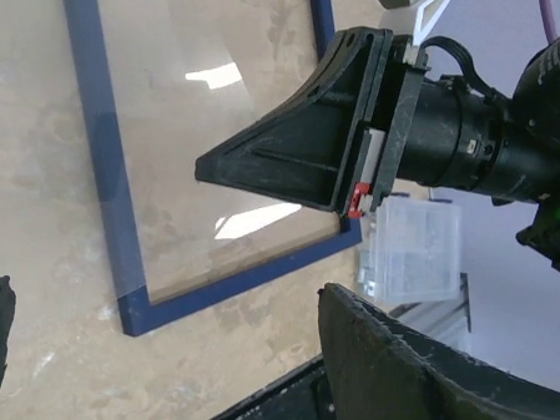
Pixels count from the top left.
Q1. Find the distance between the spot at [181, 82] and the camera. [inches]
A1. 19.7 inches

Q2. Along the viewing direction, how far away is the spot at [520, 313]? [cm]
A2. 88.6 centimeters

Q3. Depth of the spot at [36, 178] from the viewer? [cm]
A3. 39.4 centimeters

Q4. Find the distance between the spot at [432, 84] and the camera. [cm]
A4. 31.3 centimeters

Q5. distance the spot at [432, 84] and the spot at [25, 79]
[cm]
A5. 29.0 centimeters

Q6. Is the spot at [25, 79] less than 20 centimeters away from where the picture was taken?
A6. no

